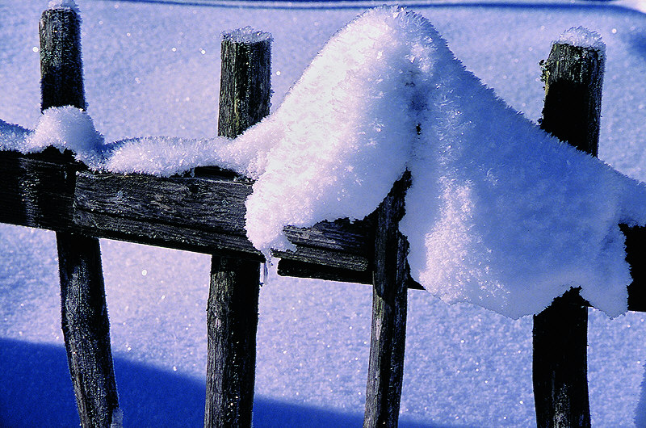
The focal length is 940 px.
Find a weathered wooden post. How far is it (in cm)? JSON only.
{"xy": [233, 270], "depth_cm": 125.5}
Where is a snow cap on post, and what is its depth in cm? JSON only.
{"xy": [583, 39], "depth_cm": 112.3}
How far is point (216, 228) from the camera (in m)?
1.196
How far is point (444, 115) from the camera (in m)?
1.057
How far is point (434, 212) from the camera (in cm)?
106.0
